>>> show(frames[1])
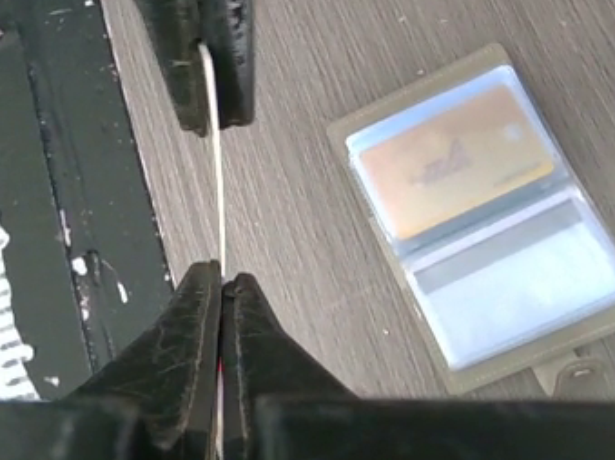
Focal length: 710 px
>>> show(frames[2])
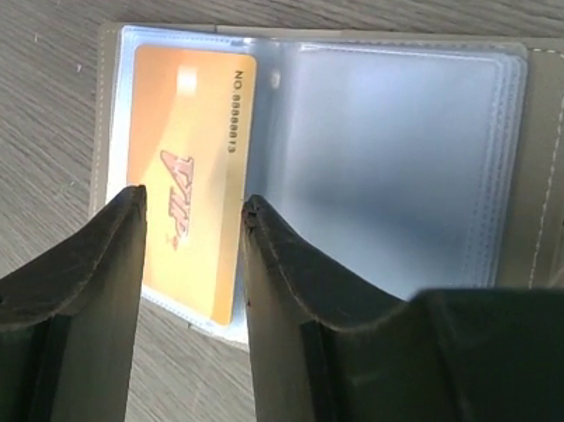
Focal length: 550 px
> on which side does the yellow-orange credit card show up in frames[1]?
Right
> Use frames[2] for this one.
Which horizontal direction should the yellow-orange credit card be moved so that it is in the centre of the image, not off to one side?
Right
